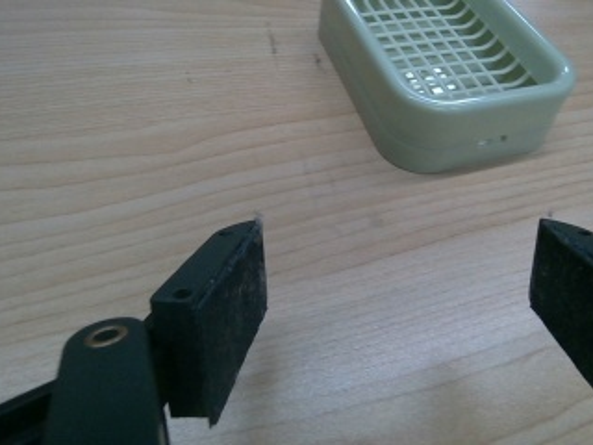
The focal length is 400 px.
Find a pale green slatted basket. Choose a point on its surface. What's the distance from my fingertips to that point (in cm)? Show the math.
Where the fingertips would meet: pixel (392, 249), depth ~ 11.4 cm
Pale green slatted basket: pixel (456, 78), depth ~ 18.2 cm
Ahead = object depth - fingertip depth = 18.2 - 11.4 = 6.8 cm
Right of the fingertips ~ 3.5 cm
Down from the fingertips ~ -7.3 cm
Total distance = sqrt(ahead**2 + right**2 + down**2) = sqrt(6.8**2 + 3.5**2 + (-7.3)**2) = 10.6 cm
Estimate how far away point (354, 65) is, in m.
0.178
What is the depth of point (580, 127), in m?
0.201
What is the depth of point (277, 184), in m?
0.160
